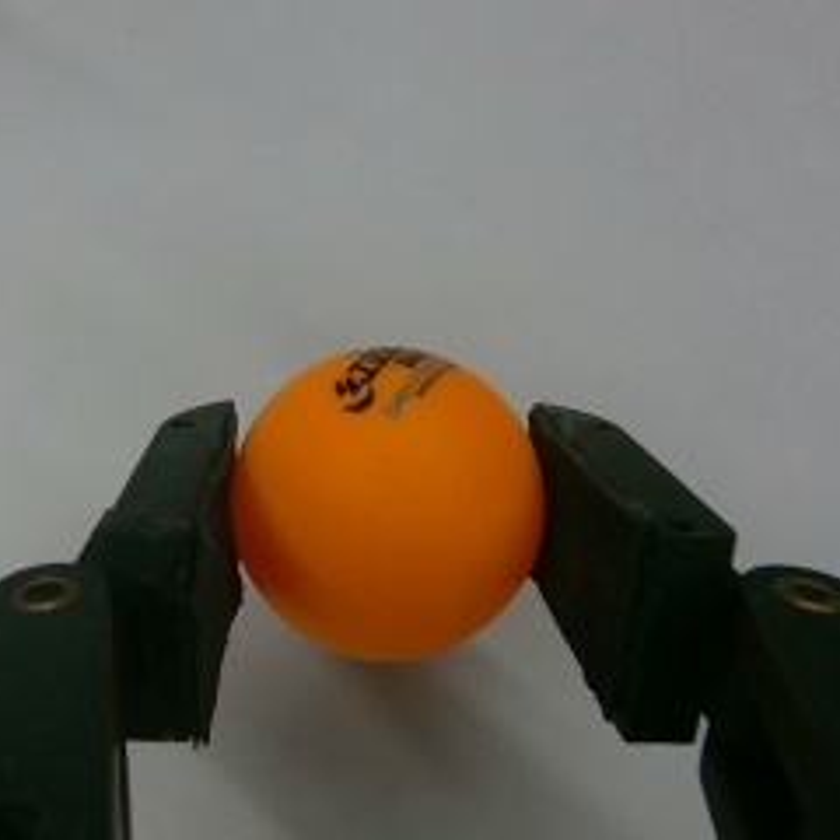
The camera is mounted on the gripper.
A grasp on the orange ball requires a jaw opening of about 3.4 cm.
